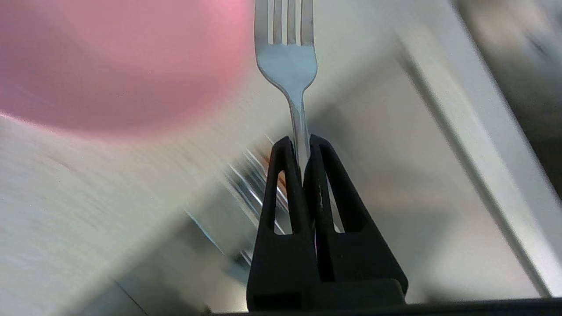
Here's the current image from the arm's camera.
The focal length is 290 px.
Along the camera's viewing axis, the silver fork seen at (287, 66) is 0.139 meters out.
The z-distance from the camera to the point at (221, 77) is 0.246 meters.
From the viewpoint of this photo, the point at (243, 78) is 0.250 meters away.
